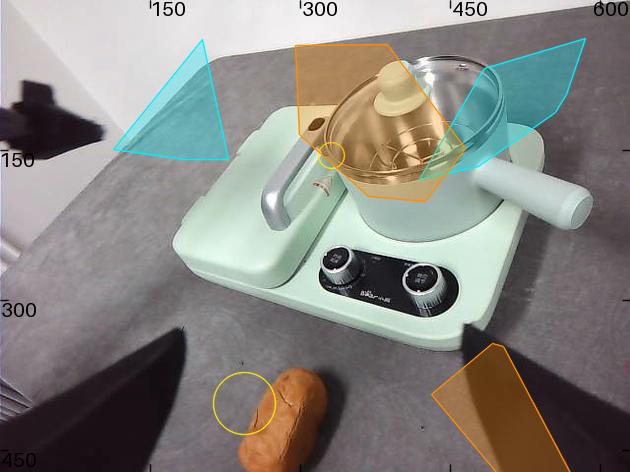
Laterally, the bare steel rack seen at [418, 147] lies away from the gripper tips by 0.082 metres right.
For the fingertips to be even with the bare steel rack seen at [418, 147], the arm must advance 0.278 metres.
